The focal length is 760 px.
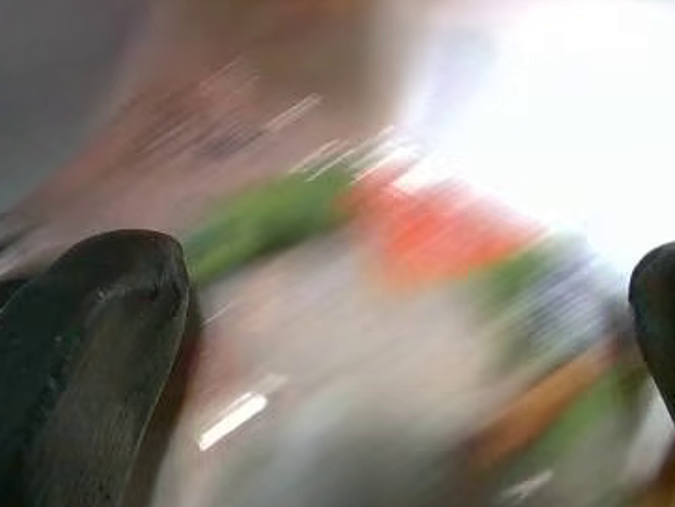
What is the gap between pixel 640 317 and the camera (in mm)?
98

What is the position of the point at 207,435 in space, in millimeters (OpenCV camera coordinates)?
(-17, 24, 103)

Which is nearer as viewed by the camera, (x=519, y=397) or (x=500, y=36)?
(x=519, y=397)

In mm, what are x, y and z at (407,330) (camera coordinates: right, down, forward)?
(10, 11, 112)

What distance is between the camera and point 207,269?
12.1 centimetres

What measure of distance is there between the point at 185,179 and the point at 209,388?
0.05m

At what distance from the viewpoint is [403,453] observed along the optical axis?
102 millimetres

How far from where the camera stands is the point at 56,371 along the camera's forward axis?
6.6cm

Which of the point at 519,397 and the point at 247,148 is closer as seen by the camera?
the point at 519,397

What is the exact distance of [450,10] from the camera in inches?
8.82

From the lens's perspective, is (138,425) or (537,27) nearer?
(138,425)

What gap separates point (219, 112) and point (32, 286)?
88 millimetres

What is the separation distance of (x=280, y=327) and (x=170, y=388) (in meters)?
0.02

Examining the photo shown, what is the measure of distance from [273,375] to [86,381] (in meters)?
0.04

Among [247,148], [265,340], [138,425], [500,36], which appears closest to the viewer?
[138,425]

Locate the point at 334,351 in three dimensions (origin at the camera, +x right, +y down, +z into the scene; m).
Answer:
(0.000, 0.014, 0.110)

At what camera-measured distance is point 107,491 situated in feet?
0.26

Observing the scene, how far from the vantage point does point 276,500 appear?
0.323 feet

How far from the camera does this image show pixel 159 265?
3.61 inches

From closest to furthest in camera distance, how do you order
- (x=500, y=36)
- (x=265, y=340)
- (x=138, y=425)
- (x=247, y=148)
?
1. (x=138, y=425)
2. (x=265, y=340)
3. (x=247, y=148)
4. (x=500, y=36)

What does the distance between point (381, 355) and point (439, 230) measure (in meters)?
0.03

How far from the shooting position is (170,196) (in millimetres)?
138

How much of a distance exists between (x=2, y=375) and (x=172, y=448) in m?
0.04
